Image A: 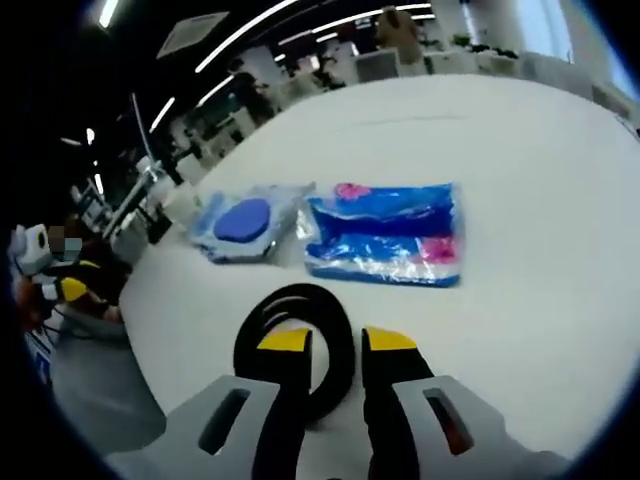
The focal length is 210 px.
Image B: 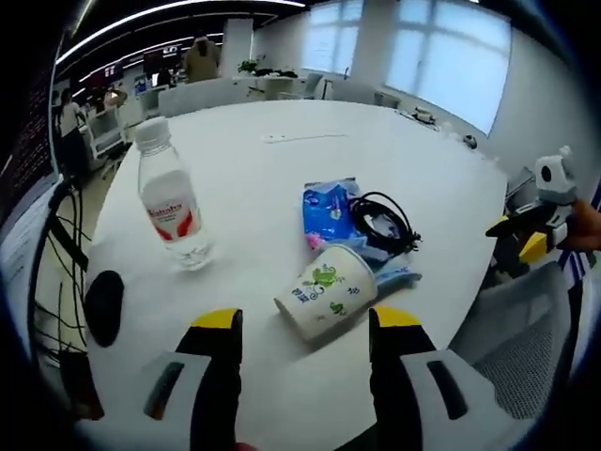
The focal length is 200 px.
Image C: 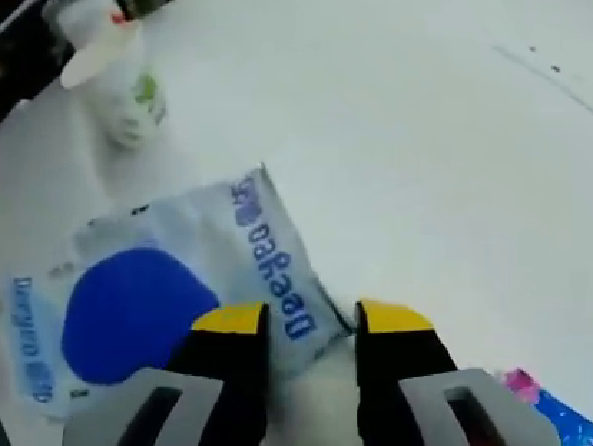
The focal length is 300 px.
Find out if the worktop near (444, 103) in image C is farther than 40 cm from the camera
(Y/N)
N
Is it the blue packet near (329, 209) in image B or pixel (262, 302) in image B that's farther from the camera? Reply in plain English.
The more distant is the blue packet near (329, 209) in image B.
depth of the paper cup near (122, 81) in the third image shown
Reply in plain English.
It's about 14.9 cm away.
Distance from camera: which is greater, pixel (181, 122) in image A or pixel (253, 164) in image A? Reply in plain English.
I'd go with pixel (181, 122) in image A.
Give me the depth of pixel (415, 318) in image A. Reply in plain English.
That's 12.4 cm.
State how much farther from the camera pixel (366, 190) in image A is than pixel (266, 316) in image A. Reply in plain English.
5.6 cm, approximately.
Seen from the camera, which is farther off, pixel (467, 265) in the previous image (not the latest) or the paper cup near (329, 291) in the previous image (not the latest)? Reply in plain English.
Pixel (467, 265) in the previous image (not the latest) is more distant.
